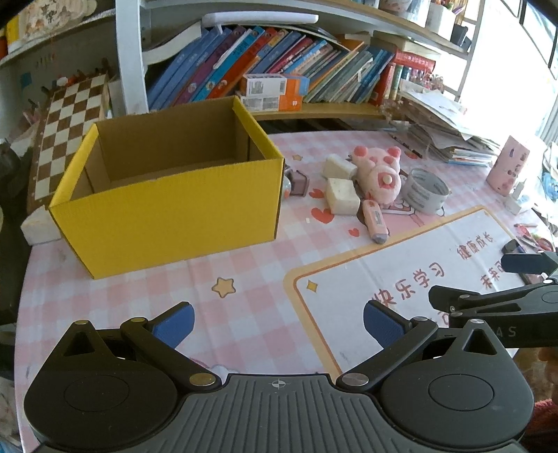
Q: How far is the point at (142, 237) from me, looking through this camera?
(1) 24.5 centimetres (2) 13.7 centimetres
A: (1)
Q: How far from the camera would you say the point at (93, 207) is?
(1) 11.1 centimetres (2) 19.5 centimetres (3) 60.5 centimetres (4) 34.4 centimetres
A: (2)
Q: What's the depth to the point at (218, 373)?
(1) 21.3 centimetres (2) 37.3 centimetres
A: (1)
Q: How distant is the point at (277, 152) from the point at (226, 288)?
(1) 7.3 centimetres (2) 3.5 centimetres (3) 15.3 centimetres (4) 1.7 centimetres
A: (3)
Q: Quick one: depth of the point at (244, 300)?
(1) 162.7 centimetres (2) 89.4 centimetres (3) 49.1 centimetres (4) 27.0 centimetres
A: (4)
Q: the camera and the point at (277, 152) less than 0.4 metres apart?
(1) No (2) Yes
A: (2)
